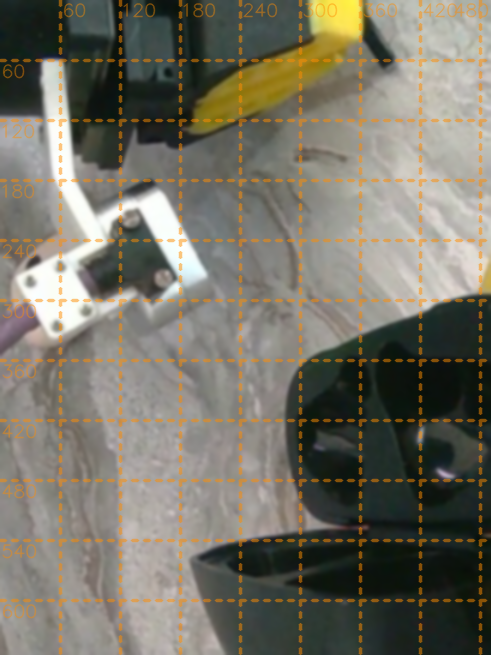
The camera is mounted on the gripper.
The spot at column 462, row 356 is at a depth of 0.064 metres.
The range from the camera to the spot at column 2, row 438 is 0.379 metres.
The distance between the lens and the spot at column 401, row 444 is 0.071 metres.
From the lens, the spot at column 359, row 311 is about 0.262 metres away.
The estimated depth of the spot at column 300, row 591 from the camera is 0.060 metres.
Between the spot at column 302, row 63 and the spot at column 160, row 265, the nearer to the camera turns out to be the spot at column 160, row 265.
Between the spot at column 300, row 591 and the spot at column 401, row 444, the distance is 0.019 metres.
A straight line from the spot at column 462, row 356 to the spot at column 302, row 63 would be 0.203 metres long.
